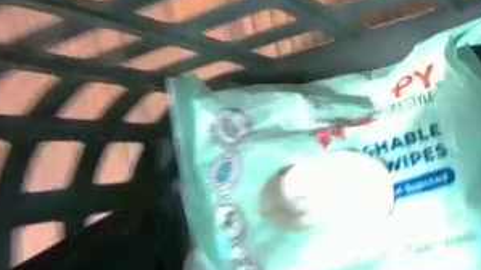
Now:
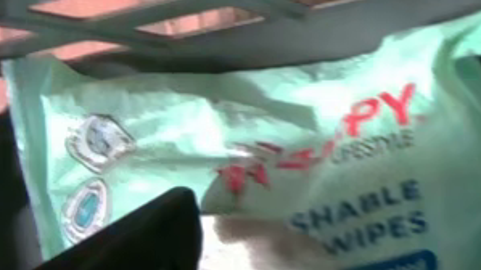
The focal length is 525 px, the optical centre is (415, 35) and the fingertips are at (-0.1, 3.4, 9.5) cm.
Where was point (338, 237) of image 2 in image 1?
[392, 160]
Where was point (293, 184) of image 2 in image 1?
[361, 133]
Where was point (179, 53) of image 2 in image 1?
[277, 70]
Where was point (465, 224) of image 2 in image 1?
[471, 149]
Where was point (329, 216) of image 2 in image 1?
[386, 146]
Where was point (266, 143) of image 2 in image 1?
[340, 118]
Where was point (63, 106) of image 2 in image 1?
[207, 104]
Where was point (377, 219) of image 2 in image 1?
[415, 148]
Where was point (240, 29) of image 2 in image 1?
[318, 49]
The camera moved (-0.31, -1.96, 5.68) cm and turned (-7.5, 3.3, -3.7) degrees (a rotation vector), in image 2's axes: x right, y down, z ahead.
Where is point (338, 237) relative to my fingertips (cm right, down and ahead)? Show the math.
Same point in image 1: (392, 160)
Lens distortion: small
Without the rotation = (392, 160) rotated by (7.5, -3.3, 3.7) degrees = (357, 87)
Shift in y = 87 − 237 = -150 px
Pixels from centre = 87 − 35 = 52 px
Depth = (focal length × move down − pixels from centre × move ahead) ÷ shift = (525 × (-1.96) − 52 × 5.68) ÷ (-150) = (-1029 − 295.36) ÷ (-150) = -1324.36 ÷ (-150) = 8.8 cm
Right of the camera = (x − centre x) × depth ÷ focal length = (338 − 415) × 8.8 ÷ 525 = -1.3 cm
Down from the camera = (y − centre y) × depth ÷ focal length = (237 − 35) × 8.8 ÷ 525 = 3.4 cm
From the fingertips = (right, down, depth) − fingertips = (-1.3, 3.4, 8.8) − (-0.1, 3.4, 9.5) = (-1.2, 0.0, -0.7) cm
Between the fingers? yes
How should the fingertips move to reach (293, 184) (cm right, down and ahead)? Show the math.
Same point in image 1: (361, 133)
Lens distortion: small
Without the rotation = (361, 133) rotated by (7.5, -3.3, 3.7) degrees = (327, 59)
Shift in y = 59 − 184 = -125 px
Pixels from centre = 59 − 35 = 24 px
Depth = (focal length × move down − pixels from centre × move ahead) ÷ shift = (525 × (-1.96) − 24 × 5.68) ÷ (-125) = (-1029 − 136.32) ÷ (-125) = -1165.32 ÷ (-125) = 9.3 cm
Right of the camera = (x − centre x) × depth ÷ focal length = (293 − 415) × 9.3 ÷ 525 = -2.2 cm
Down from the camera = (y − centre y) × depth ÷ focal length = (184 − 35) × 9.3 ÷ 525 = 2.6 cm
From the fingertips = (right, down, depth) − fingertips = (-2.2, 2.6, 9.3) − (-0.1, 3.4, 9.5) = (-2.1, -0.8, -0.2) cm
Between the fingers? maybe
